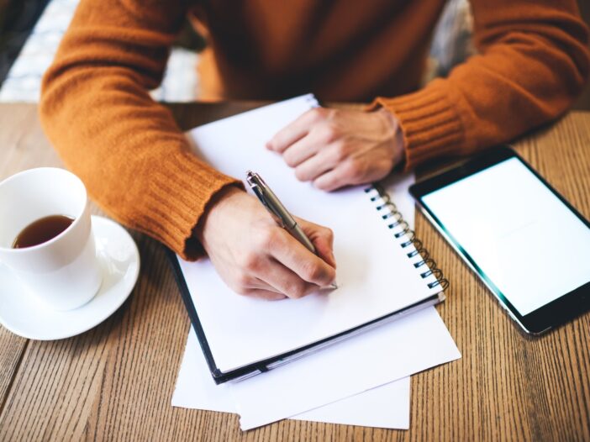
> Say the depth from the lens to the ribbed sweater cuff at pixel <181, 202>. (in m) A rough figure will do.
It's about 0.46 m away.
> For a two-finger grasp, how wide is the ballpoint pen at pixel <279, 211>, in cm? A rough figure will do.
About 1 cm across.
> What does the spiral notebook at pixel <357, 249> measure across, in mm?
Maybe 195 mm.
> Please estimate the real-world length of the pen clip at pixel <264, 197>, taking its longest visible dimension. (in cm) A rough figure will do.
About 4 cm, I think.
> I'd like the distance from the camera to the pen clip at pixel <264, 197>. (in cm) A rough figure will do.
Maybe 40 cm.
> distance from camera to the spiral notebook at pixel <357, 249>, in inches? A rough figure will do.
Close to 18 in.
